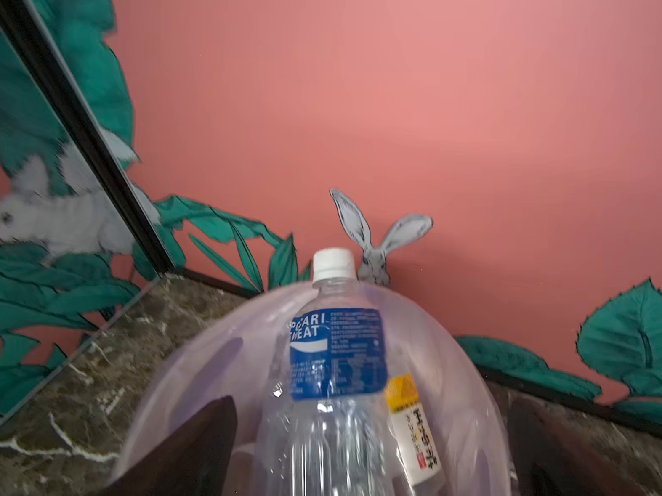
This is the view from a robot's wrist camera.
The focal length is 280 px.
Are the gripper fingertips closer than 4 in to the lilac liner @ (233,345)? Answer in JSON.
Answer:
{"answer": false}
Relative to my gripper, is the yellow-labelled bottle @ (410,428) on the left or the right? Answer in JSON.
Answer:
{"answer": "right"}
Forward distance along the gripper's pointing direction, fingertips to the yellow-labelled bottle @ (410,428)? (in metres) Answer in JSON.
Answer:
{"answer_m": 0.107}
